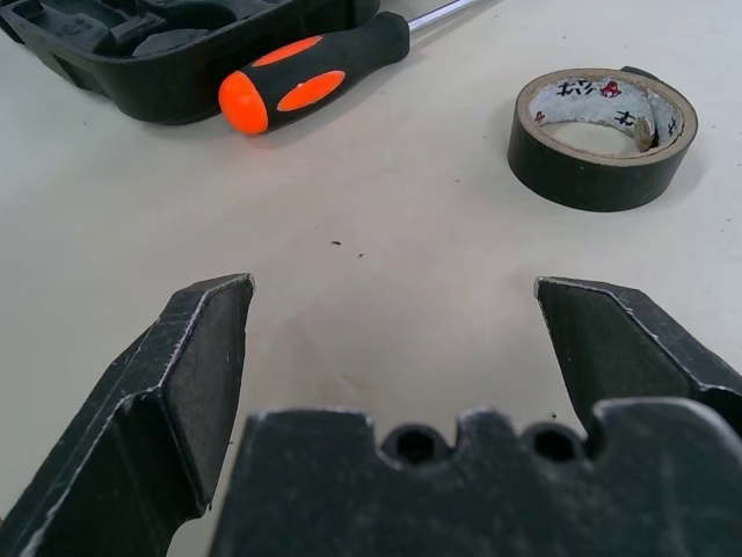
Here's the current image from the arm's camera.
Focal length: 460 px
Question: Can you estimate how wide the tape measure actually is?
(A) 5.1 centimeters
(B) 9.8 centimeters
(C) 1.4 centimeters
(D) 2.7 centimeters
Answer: A

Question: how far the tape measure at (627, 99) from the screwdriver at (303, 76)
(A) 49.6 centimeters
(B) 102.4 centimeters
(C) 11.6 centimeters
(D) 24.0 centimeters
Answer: C

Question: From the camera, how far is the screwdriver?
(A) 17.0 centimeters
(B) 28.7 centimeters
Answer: A

